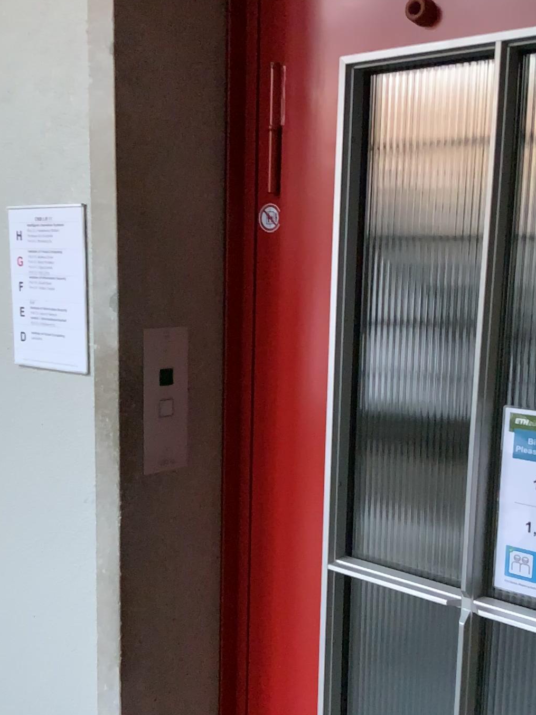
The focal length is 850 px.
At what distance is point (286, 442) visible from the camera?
60.7 inches

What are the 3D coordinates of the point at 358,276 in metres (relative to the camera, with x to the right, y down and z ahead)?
(0.22, -0.20, 2.08)

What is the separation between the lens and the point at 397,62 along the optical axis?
137 centimetres

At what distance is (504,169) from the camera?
1283 millimetres

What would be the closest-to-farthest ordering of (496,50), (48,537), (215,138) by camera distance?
(496,50) < (215,138) < (48,537)

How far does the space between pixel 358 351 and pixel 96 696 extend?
961 mm

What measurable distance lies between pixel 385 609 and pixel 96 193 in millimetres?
1659

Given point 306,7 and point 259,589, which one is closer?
point 306,7

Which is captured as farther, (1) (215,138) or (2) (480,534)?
(1) (215,138)

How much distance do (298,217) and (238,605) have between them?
2.52 feet

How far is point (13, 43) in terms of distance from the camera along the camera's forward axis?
155 cm

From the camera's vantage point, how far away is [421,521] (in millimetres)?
2515

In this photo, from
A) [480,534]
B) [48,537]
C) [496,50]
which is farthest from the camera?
[48,537]

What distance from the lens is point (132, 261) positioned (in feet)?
4.67

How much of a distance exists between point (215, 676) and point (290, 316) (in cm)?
74

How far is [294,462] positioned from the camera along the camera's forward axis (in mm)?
1538

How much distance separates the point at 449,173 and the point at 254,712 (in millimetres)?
1470

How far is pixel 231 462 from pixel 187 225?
0.46 meters

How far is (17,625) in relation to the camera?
1720 mm

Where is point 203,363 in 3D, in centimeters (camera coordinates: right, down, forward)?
(-12, 1, 156)

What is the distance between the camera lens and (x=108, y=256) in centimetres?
141

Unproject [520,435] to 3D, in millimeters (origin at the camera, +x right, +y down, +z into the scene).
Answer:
(390, 121, 1317)
